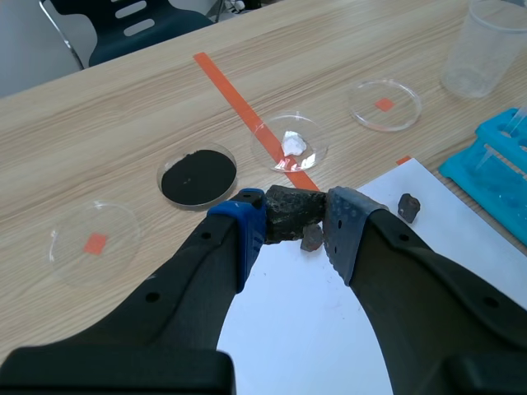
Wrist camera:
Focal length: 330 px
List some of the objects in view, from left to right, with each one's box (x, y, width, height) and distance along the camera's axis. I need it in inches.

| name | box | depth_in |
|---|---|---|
| dark green chair | [40, 0, 172, 68] | 41.3 |
| clear petri dish | [48, 201, 93, 85] | 12.5 |
| clear petri dish | [157, 143, 80, 68] | 13.9 |
| white paper sheet | [218, 160, 309, 235] | 10.6 |
| clear petri dish | [251, 111, 78, 61] | 15.0 |
| white powder | [282, 131, 25, 25] | 14.3 |
| clear petri dish | [349, 79, 73, 53] | 16.2 |
| clear plastic cup | [441, 0, 86, 98] | 13.4 |

